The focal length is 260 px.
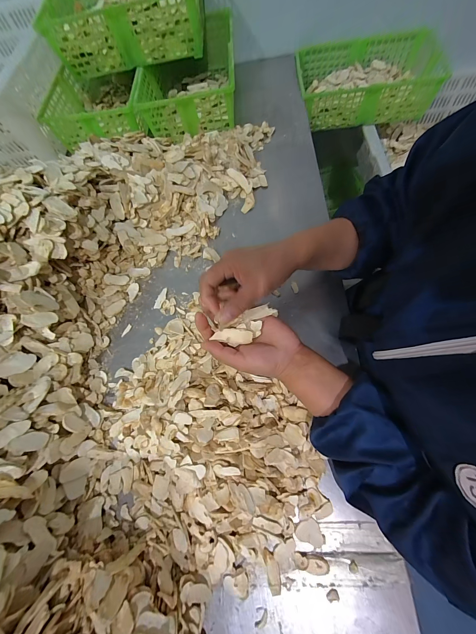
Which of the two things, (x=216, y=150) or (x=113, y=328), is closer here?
(x=113, y=328)

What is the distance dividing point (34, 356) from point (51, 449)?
0.431 feet

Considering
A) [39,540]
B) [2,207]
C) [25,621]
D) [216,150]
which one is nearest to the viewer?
[25,621]

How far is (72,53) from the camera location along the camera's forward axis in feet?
1.897

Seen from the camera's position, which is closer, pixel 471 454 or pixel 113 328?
pixel 471 454

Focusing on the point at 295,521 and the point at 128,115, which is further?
the point at 128,115

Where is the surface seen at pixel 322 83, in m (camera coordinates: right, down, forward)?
(0.246, -0.682, 0.762)

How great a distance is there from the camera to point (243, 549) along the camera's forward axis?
12.66 inches

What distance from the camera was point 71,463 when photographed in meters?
0.357

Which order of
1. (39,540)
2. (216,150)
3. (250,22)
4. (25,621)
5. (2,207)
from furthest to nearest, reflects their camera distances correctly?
(250,22), (216,150), (2,207), (39,540), (25,621)

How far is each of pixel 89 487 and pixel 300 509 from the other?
286 mm

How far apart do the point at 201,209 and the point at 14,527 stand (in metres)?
0.531

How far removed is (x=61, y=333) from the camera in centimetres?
41.5

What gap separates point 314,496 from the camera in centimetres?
33.3

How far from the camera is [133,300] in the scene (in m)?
0.483

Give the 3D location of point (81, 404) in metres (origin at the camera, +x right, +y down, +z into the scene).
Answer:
(-0.235, 0.131, 0.392)

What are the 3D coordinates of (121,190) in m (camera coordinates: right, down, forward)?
(-0.215, -0.233, 0.481)

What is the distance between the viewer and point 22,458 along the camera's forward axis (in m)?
0.322

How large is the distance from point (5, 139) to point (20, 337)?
1.640 ft

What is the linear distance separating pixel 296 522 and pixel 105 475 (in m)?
0.268

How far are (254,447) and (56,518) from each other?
25.7 centimetres

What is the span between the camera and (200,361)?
40.5cm

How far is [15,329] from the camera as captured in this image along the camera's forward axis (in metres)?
0.363
